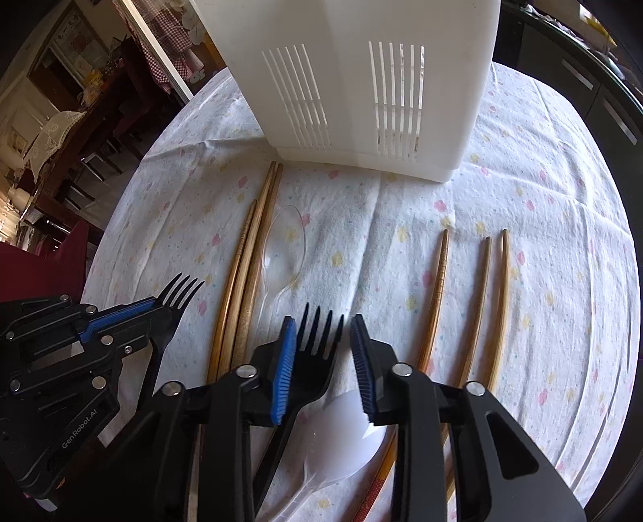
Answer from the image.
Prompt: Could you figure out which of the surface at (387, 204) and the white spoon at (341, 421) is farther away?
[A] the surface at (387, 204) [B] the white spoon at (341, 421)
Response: [A] the surface at (387, 204)

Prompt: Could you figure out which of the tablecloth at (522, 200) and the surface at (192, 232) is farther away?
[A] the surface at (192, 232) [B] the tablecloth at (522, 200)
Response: [A] the surface at (192, 232)

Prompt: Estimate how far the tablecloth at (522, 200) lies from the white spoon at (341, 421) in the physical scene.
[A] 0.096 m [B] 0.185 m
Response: [B] 0.185 m

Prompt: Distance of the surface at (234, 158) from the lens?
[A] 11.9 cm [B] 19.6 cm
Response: [B] 19.6 cm

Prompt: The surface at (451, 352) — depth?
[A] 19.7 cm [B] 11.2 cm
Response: [B] 11.2 cm

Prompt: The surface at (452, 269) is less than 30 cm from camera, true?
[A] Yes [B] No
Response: [A] Yes

